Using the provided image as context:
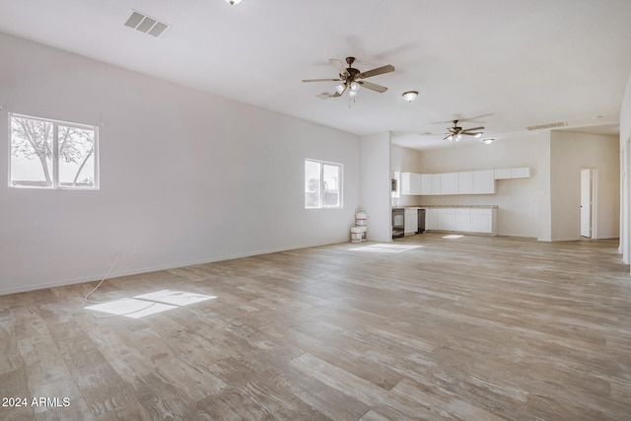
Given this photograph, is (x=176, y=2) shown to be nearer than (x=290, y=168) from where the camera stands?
Yes

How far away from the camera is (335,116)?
699 cm

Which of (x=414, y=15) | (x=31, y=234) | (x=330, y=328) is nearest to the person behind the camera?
(x=330, y=328)

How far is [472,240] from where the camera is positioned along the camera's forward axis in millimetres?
8734

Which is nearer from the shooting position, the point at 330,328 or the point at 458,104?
the point at 330,328

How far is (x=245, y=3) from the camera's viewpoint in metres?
3.00

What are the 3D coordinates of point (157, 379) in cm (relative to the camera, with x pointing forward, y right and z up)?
(188, -98, -104)

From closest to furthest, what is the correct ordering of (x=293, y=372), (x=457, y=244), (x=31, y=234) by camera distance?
(x=293, y=372) < (x=31, y=234) < (x=457, y=244)

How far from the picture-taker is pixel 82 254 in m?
4.18

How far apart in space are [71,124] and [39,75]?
640mm

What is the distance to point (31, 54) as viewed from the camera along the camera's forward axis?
3.79 m

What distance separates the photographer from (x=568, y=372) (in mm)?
1915

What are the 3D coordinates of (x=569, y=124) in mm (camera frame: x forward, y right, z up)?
(7508, 6277, 2121)

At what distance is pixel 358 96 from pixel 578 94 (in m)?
3.91

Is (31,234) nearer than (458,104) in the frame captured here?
Yes

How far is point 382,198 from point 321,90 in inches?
160

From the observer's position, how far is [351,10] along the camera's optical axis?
121 inches

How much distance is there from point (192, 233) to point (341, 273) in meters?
2.70

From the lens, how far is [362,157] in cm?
895

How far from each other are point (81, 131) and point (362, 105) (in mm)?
4713

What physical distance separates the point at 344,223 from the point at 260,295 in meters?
5.16

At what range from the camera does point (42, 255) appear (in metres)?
3.88

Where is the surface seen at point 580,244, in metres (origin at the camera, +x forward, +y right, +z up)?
(7.80, 6.80, -0.86)
